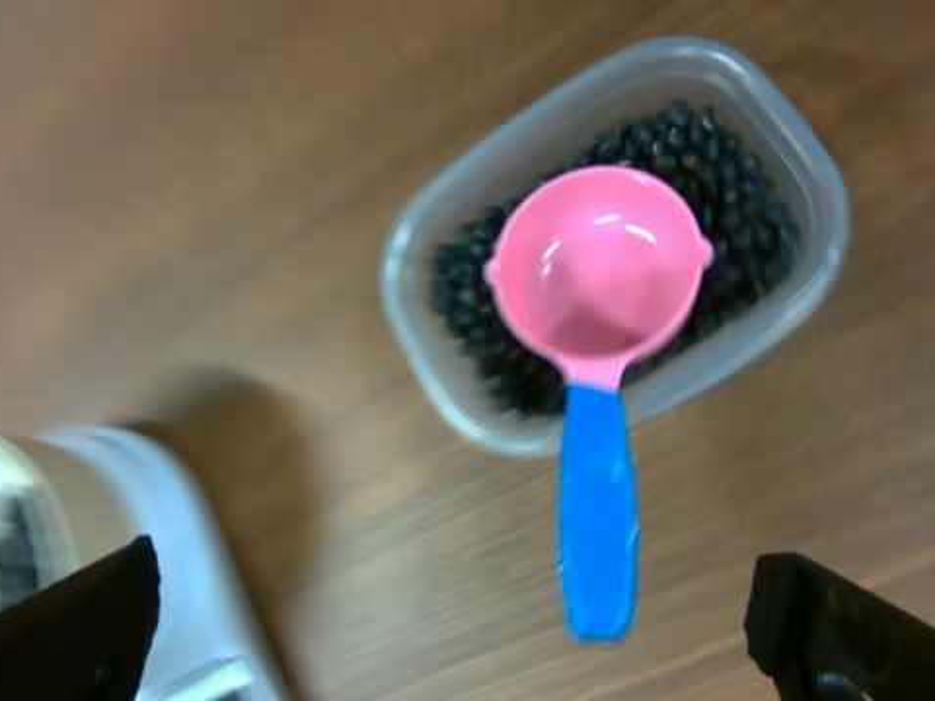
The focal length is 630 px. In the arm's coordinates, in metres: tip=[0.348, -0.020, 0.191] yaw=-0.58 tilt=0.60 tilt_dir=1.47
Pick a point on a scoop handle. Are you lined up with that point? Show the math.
Scoop handle: pixel (597, 464)
Going straight down, the gripper lands at: (575, 489)
Gap right in the picture ~ 0.007 m
Gap up in the picture ~ 0.008 m
Picture right, in the arm's axes = (cos(yaw), sin(yaw)) = (cos(-0.58), sin(-0.58)) = (0.836, -0.548)
Picture up, in the arm's axes = (-sin(yaw), cos(yaw)) = (0.548, 0.836)
Move = gap right * picture right + gap up * picture up = 0.007 * (0.836, -0.548) + 0.008 * (0.548, 0.836) = (0.010, 0.003) m
New position = tip + move = (0.348, -0.020) + (0.010, 0.003) = (0.358, -0.017) m
Distance to move = sqrt(0.010**2 + 0.003**2) = 0.010 m
Lined up (within 0.02 m)? 0.010 < 0.02, so yes
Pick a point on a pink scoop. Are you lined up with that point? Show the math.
Pink scoop: pixel (600, 259)
Going straight down, the gripper lands at: (575, 489)
Gap right in the picture ~ 0.006 m
Gap up in the picture ~ 0.086 m
Picture right, in the arm's axes = (cos(yaw), sin(yaw)) = (cos(-0.58), sin(-0.58)) = (0.836, -0.548)
Picture up, in the arm's axes = (-sin(yaw), cos(yaw)) = (0.548, 0.836)
Move = gap right * picture right + gap up * picture up = 0.006 * (0.836, -0.548) + 0.086 * (0.548, 0.836) = (0.052, 0.069) m
New position = tip + move = (0.348, -0.020) + (0.052, 0.069) = (0.400, 0.049) m
Distance to move = sqrt(0.052**2 + 0.069**2) = 0.086 m
Lined up (within 0.02 m)? 0.086 >= 0.02, so no
